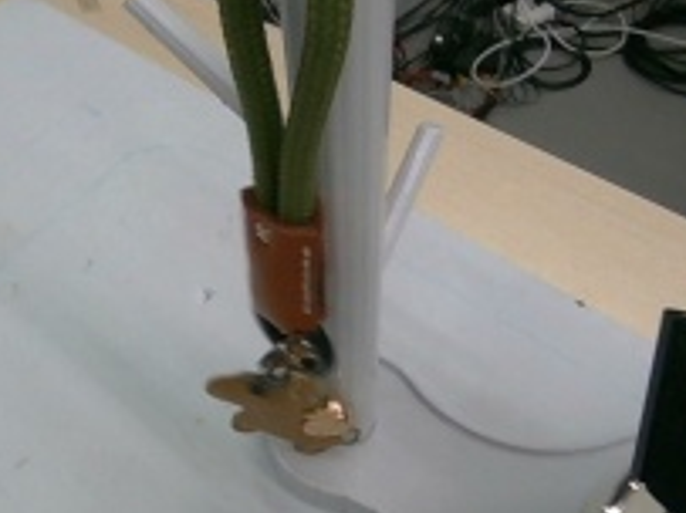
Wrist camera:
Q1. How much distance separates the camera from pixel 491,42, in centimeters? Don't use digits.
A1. one hundred forty-two centimetres

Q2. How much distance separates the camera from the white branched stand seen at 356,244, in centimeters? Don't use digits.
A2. seventeen centimetres

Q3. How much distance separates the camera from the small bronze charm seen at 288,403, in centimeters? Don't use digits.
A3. twenty-one centimetres

